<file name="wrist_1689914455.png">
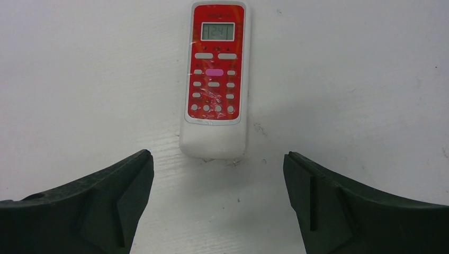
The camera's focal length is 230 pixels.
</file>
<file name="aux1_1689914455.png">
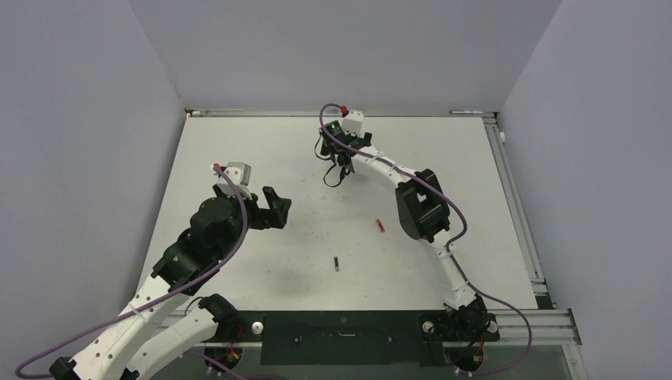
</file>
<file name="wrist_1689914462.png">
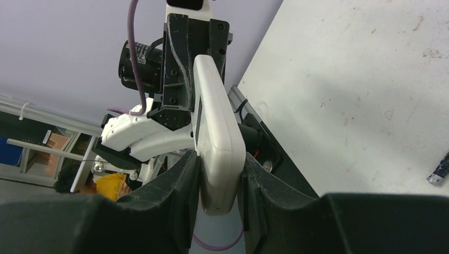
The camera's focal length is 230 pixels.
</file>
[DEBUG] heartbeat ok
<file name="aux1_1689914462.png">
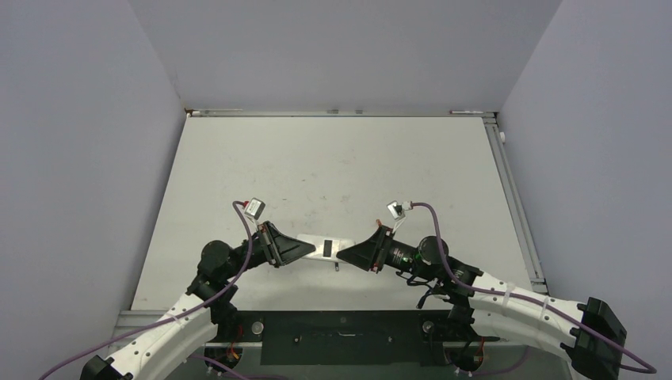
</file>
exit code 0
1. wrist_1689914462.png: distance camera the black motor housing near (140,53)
Approximately 31 cm.
